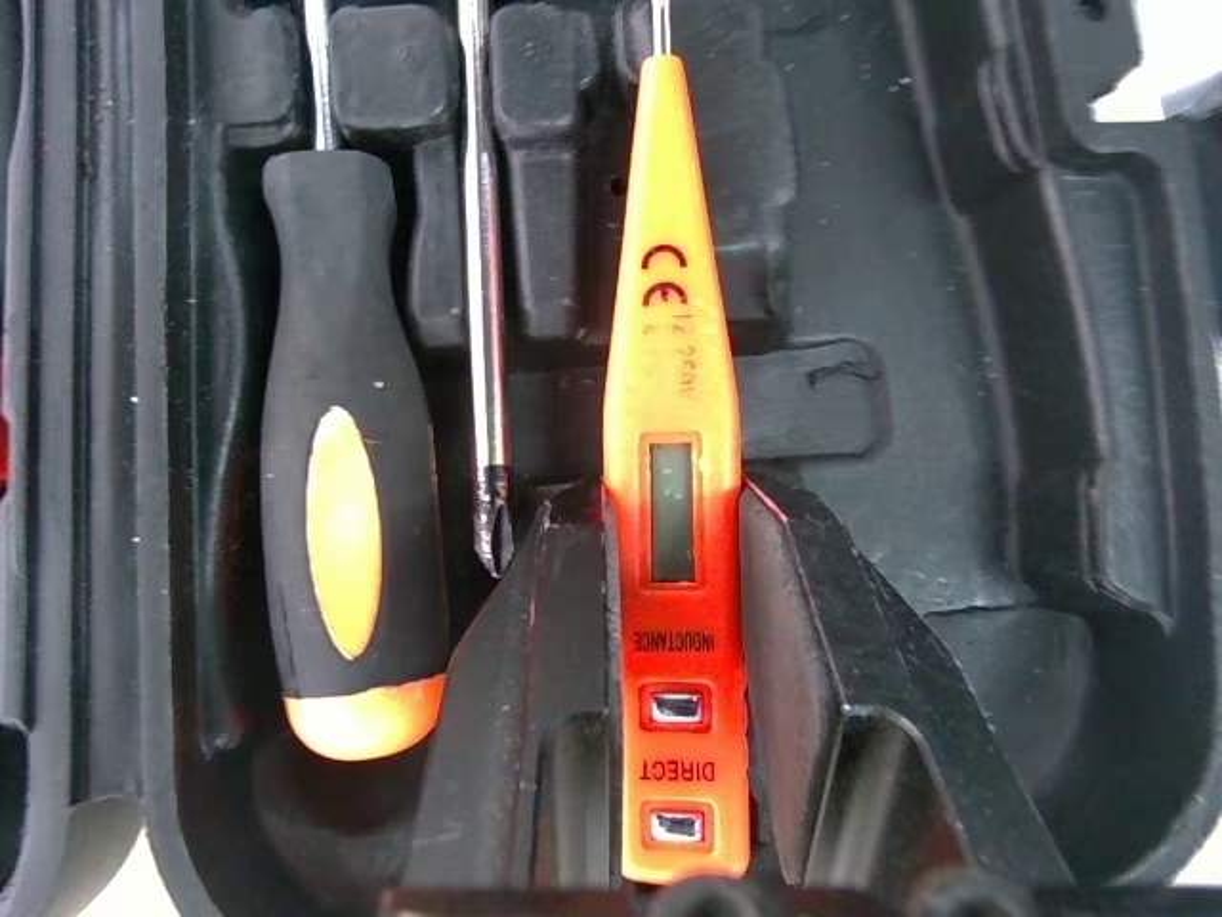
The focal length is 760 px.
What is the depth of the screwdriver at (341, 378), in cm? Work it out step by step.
Actual size ≈ 1.9 cm
Edges: (267, 385), (416, 373)
Size in pixels = √((416 − 267)² + (385 − 373)²) = 149 px
Distance = focal length × actual size / size in pixels = 760 × 1.9 / 149 = 9.7 cm
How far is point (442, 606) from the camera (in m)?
0.10
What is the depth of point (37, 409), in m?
0.09
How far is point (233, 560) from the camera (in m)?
0.10
